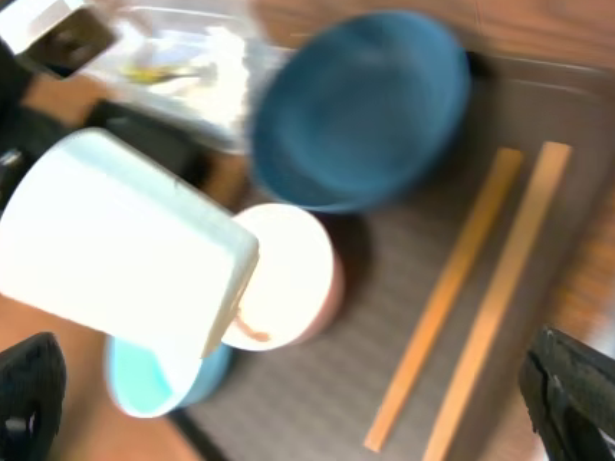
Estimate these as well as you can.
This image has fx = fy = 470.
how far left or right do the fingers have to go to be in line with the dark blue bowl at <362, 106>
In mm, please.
About 71 millimeters to the right, I think.
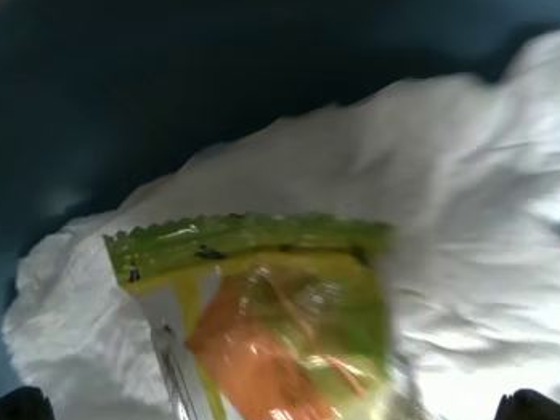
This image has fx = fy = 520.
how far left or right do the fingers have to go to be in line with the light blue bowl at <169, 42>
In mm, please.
About 21 millimeters to the left, I think.
